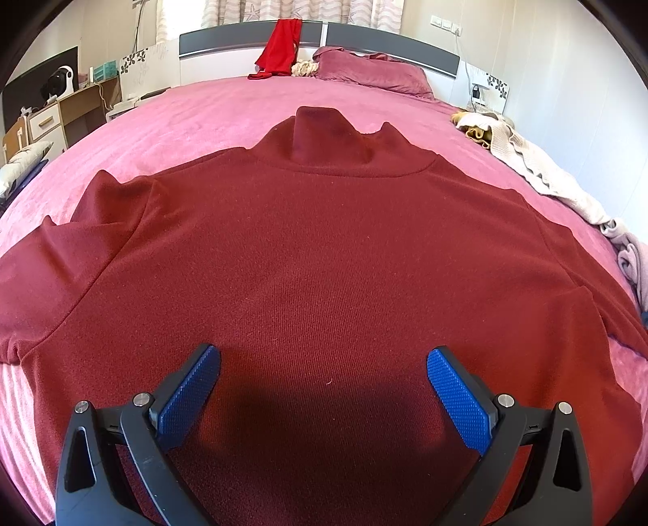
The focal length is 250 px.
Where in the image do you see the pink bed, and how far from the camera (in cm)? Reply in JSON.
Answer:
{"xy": [194, 117], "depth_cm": 34.1}

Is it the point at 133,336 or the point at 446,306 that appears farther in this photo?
the point at 446,306

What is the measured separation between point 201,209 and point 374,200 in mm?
117

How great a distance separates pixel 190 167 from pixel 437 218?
203 millimetres

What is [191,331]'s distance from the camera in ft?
0.307

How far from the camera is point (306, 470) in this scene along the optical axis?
0.222 ft

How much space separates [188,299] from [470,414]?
123 mm

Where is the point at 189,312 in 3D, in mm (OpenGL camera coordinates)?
(-59, -17, -99)

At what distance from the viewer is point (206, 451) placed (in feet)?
0.221

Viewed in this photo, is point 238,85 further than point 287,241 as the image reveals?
Yes

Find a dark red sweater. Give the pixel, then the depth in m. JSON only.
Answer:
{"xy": [324, 259], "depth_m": 0.128}

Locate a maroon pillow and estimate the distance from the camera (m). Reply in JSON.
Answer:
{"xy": [373, 73], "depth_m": 1.025}

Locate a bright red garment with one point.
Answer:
(281, 46)

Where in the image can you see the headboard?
[388,44]

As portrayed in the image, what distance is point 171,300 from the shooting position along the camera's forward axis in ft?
0.330

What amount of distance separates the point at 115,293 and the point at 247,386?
3.37 inches

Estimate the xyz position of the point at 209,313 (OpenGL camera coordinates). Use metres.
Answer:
(-0.050, -0.017, -0.100)

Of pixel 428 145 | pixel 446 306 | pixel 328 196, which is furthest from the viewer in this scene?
pixel 428 145

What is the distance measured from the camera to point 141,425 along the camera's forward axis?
4.5 centimetres

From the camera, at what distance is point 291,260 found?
125mm

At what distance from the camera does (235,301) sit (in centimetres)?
10.7

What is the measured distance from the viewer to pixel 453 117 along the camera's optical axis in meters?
0.553
